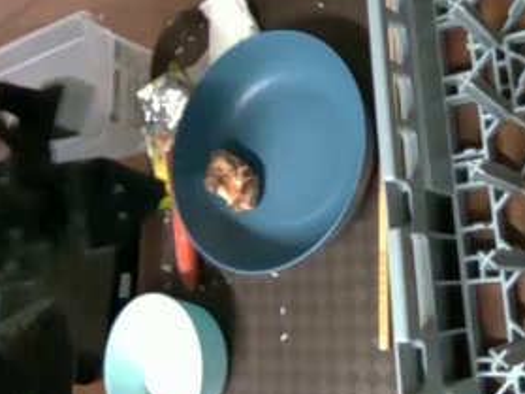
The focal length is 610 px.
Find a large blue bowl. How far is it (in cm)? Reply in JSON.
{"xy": [273, 110], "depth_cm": 56.1}
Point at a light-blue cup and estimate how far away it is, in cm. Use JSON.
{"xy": [164, 334], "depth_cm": 54.9}
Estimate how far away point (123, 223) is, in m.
0.466
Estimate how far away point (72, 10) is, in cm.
78.8
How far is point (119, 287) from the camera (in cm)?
60.3
